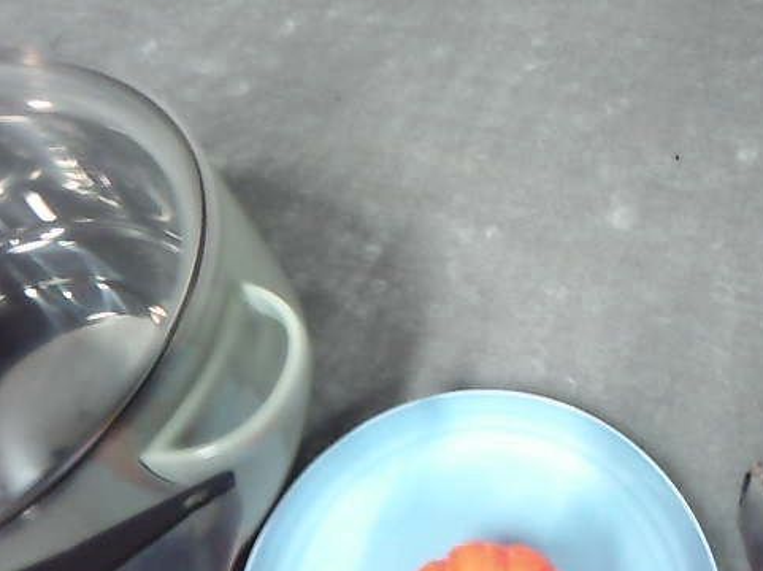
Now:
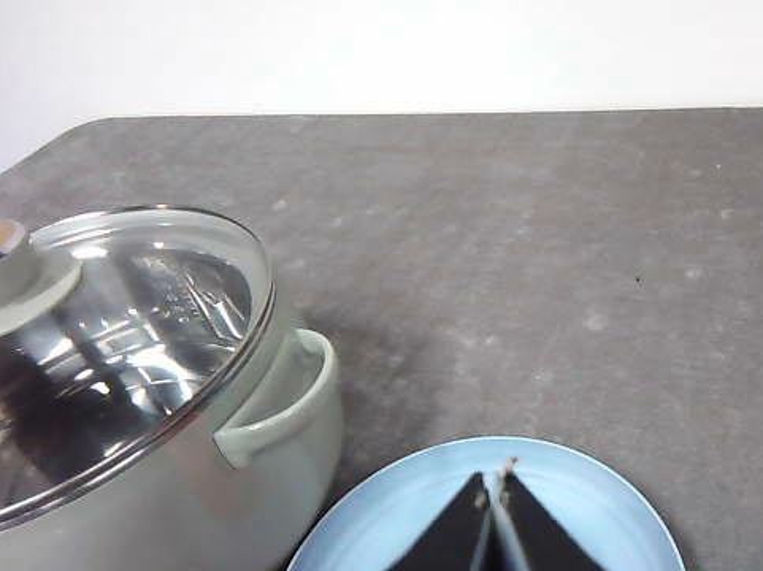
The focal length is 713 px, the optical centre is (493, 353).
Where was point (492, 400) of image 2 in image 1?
[492, 320]
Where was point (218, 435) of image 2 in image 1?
[153, 459]
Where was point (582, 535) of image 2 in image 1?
[598, 515]
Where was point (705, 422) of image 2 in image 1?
[747, 373]
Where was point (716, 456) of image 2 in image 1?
[757, 420]
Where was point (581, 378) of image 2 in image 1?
[601, 297]
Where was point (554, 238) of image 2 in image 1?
[572, 82]
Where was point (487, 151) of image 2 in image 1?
out of view
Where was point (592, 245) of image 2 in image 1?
[621, 97]
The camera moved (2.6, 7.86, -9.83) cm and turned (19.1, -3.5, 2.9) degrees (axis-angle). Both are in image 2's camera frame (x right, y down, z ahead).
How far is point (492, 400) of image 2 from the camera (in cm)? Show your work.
Match in image 1: (492, 320)
Lens distortion: small
Without the rotation = (492, 320) rotated by (-19.1, 3.5, -2.9) degrees = (541, 563)
Disparity in y = 563 - 400 = 163 px
Pixels from centre = 563 - 353 = 210 px
Depth = (focal length * move down - pixels from centre * move ahead) / disparity = (713 * 7.86 - 210 * (-9.83)) / 163 = (5604.18 - (-2064.3)) / 163 = 7668.48 / 163 = 47.0 cm
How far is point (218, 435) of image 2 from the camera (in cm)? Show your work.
Match in image 1: (153, 459)
Lens distortion: small
Without the rotation = (153, 459) rotated by (-19.1, 3.5, -2.9) degrees = (182, 736)
Disparity in y = 736 - 435 = 301 px
Pixels from centre = 736 - 353 = 383 px
Depth = (focal length * move down - pixels from centre * move ahead) / disparity = (713 * 7.86 - 383 * (-9.83)) / 301 = (5604.18 - (-3764.89)) / 301 = 9369.07 / 301 = 31.1 cm
